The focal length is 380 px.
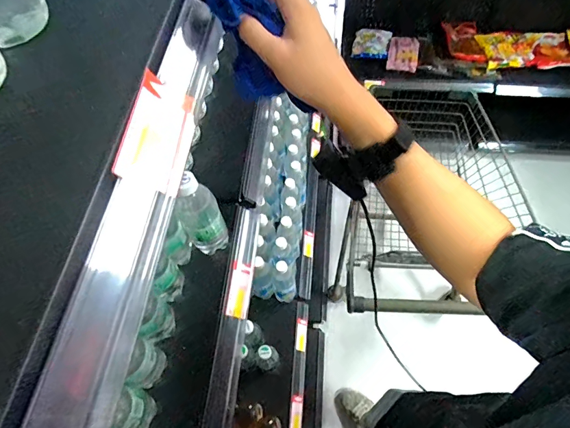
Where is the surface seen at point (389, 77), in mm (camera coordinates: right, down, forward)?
(476, -618, 1701)

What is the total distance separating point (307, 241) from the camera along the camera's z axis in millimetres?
1278

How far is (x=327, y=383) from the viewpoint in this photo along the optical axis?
4.535 ft

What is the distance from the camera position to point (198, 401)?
0.594m

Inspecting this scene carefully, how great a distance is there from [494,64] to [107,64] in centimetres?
170.7

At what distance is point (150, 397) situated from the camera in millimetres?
554

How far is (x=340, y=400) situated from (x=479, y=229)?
1.163 metres

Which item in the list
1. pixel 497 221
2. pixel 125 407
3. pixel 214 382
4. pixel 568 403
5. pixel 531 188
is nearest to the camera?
pixel 568 403

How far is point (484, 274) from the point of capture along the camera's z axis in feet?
1.255

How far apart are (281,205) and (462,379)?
2.609 ft

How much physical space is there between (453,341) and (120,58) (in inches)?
47.03

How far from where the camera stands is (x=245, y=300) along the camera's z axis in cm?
64.1

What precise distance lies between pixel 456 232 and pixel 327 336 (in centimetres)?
111.6

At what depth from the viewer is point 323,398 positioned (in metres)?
1.357

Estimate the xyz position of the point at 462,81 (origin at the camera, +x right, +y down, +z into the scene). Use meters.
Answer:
(0.747, -0.559, 1.550)

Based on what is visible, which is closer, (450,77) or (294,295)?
(294,295)

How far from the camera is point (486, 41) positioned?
160.0 centimetres

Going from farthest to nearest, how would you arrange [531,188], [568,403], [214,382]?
1. [531,188]
2. [214,382]
3. [568,403]

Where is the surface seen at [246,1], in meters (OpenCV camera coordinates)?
(-0.035, -0.196, 0.359)

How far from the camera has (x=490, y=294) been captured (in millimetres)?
370

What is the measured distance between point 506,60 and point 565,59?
236mm

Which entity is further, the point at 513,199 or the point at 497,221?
the point at 513,199
